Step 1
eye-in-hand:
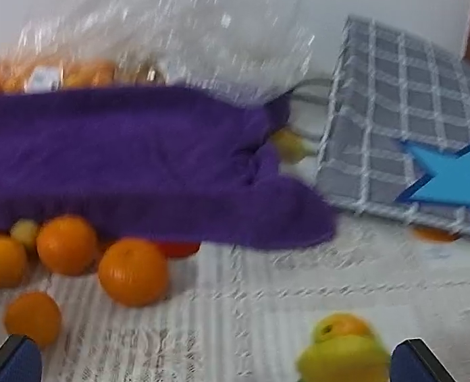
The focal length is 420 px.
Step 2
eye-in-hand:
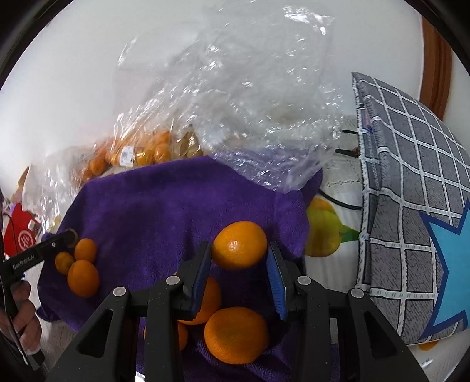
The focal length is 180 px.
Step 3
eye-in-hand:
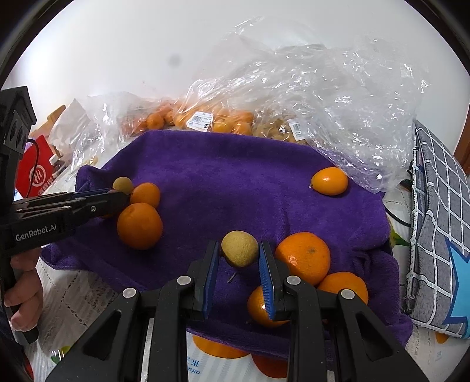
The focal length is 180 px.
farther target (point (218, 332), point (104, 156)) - Point (104, 156).
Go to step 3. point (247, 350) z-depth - 82 mm.
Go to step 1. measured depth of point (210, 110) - 428 mm.
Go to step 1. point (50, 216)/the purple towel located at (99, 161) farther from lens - The purple towel located at (99, 161).
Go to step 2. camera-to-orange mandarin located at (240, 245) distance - 106 mm.
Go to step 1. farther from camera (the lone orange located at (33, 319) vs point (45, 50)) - Point (45, 50).
